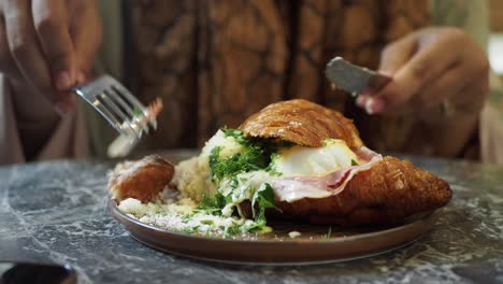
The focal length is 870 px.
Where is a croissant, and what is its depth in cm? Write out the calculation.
Position in the image: (302, 170)
Endpoints: (115, 170), (447, 183)
Size in pixels = sqrt((447 - 115)^2 + (183 - 170)^2) = 332 px
Actual size ≈ 18.5 cm
Distance = focal length * actual size / size in pixels = 870 * 18.5 / 332 = 48.5 cm
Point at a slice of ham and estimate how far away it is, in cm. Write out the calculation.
Position in the image: (321, 183)
Endpoints: (275, 196), (382, 158)
Size in pixels = sqrt((382 - 275)^2 + (196 - 158)^2) = 114 px
Actual size ≈ 6.1 cm
Distance = focal length * actual size / size in pixels = 870 * 6.1 / 114 = 46.6 cm
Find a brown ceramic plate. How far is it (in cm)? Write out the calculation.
Position in the image: (279, 242)
Endpoints: (112, 213), (428, 229)
Size in pixels = sqrt((428 - 112)^2 + (229 - 213)^2) = 316 px
Actual size ≈ 15.9 cm
Distance = focal length * actual size / size in pixels = 870 * 15.9 / 316 = 43.8 cm
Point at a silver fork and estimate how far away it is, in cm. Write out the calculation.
Position in the image: (119, 112)
Endpoints: (92, 80), (141, 137)
Size in pixels = sqrt((141 - 92)^2 + (137 - 80)^2) = 75 px
Actual size ≈ 5.1 cm
Distance = focal length * actual size / size in pixels = 870 * 5.1 / 75 = 59.2 cm
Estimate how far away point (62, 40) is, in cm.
57.9
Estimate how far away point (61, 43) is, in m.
0.579
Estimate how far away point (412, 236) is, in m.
0.459
